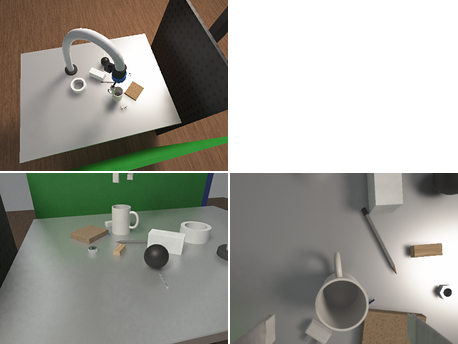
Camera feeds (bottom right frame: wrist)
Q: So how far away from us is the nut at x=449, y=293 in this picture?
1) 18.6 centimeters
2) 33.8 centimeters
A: 2) 33.8 centimeters
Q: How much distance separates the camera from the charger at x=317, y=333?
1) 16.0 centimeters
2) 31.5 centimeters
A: 2) 31.5 centimeters
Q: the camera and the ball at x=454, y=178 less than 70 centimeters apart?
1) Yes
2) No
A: 1) Yes
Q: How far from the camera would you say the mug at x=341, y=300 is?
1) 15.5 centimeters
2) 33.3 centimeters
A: 2) 33.3 centimeters
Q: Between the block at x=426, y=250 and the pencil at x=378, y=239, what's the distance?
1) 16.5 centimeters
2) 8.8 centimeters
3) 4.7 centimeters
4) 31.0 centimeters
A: 2) 8.8 centimeters
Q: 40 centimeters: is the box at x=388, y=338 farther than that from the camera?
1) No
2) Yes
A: 1) No
